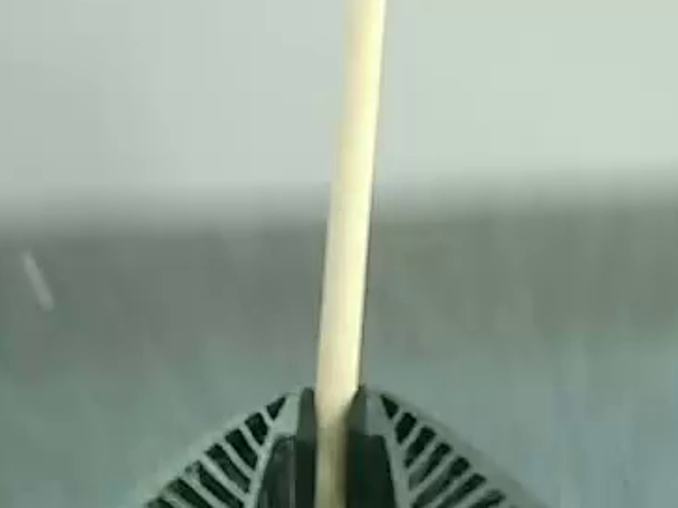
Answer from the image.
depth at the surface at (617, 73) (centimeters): 44
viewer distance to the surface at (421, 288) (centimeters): 42
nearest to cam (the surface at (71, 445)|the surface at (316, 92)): surface at (71, 445)
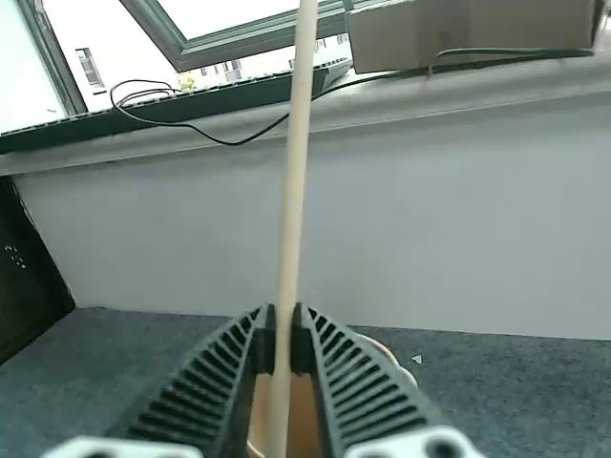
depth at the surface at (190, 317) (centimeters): 66
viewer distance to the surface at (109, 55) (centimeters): 78
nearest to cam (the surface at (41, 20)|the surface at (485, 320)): surface at (485, 320)
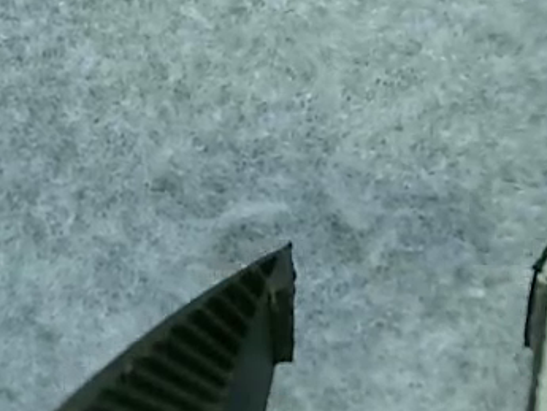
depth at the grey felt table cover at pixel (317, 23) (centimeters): 15
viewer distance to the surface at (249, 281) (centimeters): 12
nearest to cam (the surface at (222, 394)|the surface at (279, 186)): surface at (222, 394)
